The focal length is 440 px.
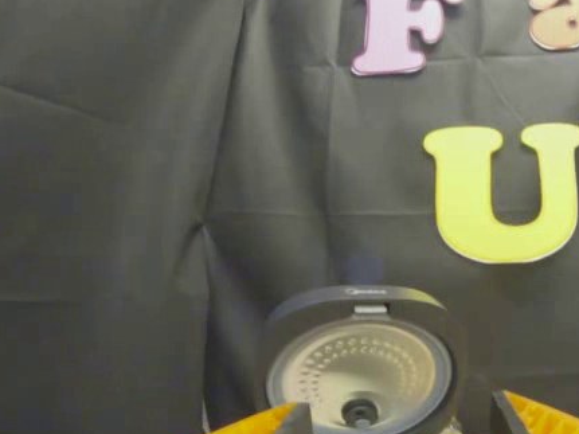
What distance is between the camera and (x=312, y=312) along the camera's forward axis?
0.43m

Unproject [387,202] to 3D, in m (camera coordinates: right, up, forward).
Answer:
(0.216, 0.037, 0.927)

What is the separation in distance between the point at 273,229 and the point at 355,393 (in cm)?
60.5

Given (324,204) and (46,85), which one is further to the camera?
(324,204)

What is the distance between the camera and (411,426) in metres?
0.44

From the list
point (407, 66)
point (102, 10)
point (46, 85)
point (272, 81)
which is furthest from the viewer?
point (272, 81)

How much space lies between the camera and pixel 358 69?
1.04 metres

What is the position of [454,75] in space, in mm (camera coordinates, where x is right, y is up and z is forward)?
(388, 391, 925)

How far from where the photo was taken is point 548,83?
0.81 metres

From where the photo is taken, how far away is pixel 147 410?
0.87 meters

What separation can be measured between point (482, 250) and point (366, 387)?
485 millimetres

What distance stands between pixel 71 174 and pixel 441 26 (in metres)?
0.98

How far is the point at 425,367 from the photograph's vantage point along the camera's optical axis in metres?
0.45

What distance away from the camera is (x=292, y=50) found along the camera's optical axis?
45.05 inches

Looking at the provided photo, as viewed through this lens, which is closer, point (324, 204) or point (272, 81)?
point (324, 204)

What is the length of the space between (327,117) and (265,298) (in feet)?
1.72

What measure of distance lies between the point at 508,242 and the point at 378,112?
46.9cm

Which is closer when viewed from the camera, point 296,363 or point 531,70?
point 296,363

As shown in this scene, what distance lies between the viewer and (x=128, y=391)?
844 millimetres

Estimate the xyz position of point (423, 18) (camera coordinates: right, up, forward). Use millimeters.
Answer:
(333, 607, 988)

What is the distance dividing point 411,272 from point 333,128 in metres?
0.44

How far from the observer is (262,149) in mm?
1091

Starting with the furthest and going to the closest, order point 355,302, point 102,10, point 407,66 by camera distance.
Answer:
point 407,66 > point 102,10 > point 355,302
